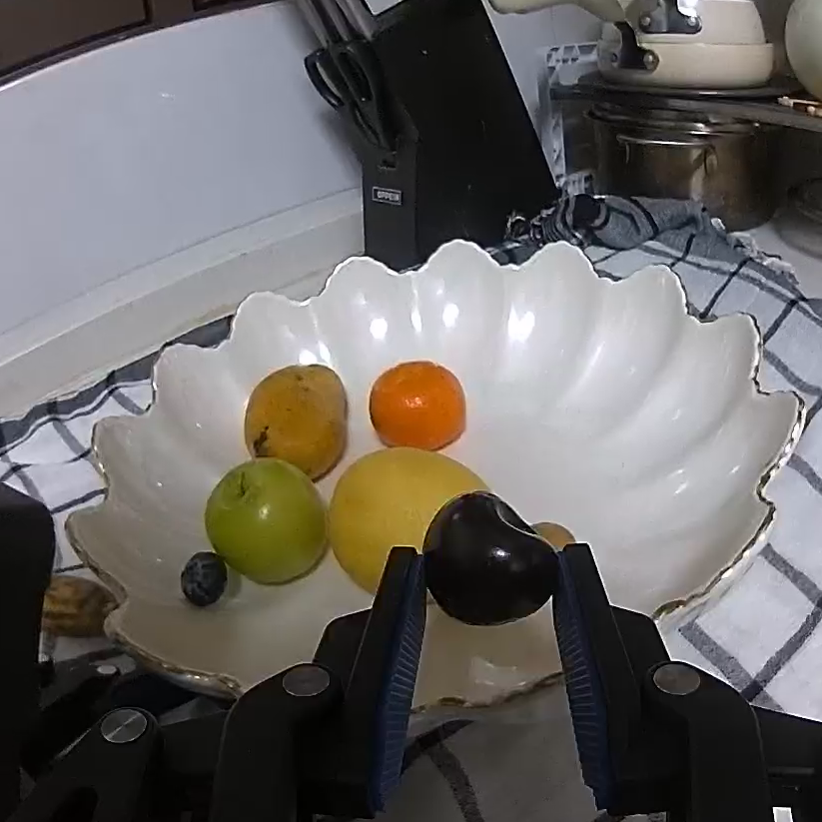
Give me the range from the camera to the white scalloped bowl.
31.9 cm.
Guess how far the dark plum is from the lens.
11.5 cm.
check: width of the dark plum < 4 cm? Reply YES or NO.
YES.
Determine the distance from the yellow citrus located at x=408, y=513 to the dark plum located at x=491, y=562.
8.8 cm.
